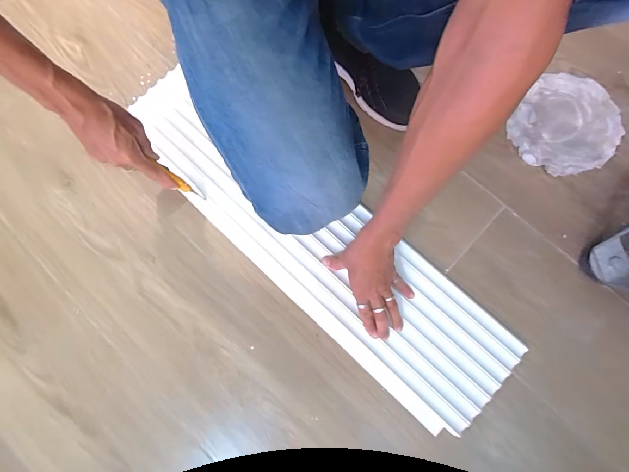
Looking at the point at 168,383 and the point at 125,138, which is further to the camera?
the point at 168,383

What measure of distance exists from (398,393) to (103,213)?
586 mm

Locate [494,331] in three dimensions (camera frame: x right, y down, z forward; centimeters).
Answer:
(28.2, 15.0, 52.2)

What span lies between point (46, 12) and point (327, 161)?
818 mm

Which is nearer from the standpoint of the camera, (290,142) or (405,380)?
(290,142)

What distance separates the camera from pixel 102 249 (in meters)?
0.58

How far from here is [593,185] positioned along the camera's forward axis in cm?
61.5

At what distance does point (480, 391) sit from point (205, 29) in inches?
22.69

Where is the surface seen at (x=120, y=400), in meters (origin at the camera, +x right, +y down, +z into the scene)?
(-0.303, 0.257, 0.520)

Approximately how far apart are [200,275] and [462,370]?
44.4 centimetres

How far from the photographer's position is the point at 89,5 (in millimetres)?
693

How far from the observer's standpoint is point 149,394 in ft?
1.71

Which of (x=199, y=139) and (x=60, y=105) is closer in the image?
(x=60, y=105)

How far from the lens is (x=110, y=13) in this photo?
27.07 inches

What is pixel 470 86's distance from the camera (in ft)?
0.76

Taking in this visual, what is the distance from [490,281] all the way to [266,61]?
0.49m

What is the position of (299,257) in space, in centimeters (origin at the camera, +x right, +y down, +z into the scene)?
(-2.5, 3.6, 55.5)

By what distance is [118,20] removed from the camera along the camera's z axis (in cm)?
68.0

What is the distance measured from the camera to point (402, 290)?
1.738 feet

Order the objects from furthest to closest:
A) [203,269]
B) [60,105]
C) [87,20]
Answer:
[87,20] → [203,269] → [60,105]

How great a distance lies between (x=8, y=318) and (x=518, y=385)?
2.726ft

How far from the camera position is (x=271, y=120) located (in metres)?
0.28

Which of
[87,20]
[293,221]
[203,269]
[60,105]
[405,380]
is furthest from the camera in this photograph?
[87,20]
